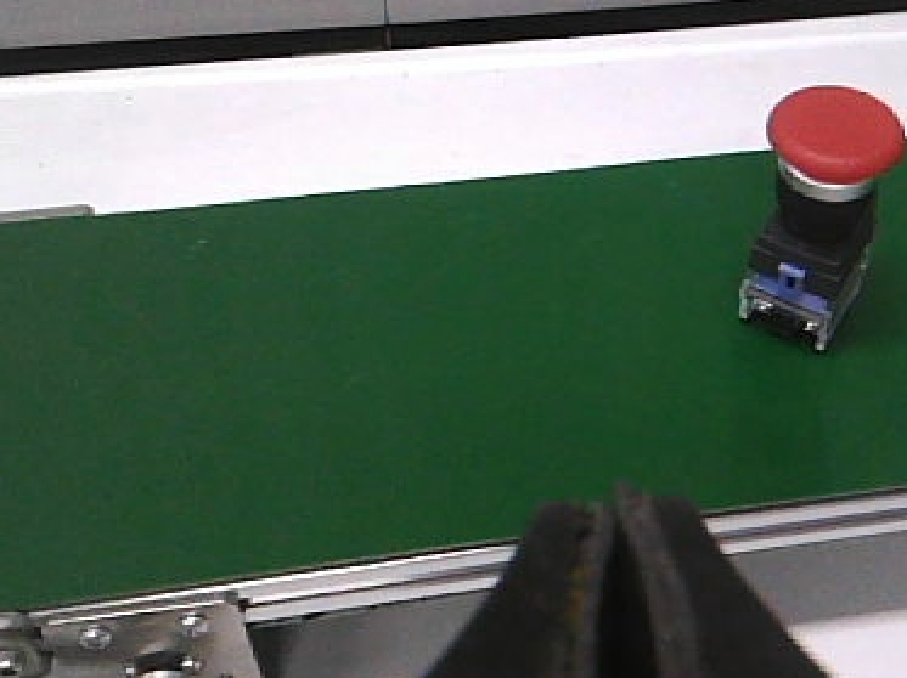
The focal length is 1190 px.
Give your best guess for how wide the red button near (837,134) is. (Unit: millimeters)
roughly 34 mm
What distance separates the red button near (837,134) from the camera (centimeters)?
About 31.2 cm from the camera.
